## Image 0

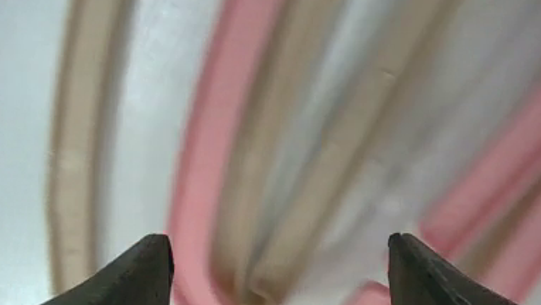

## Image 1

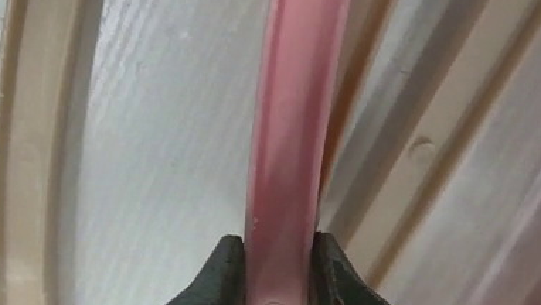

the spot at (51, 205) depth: 158 mm.
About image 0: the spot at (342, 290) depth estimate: 224 mm.
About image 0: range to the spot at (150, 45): 205 mm.
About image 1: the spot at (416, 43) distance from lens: 143 mm.
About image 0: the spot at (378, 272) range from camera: 220 mm.
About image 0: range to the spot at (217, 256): 215 mm.
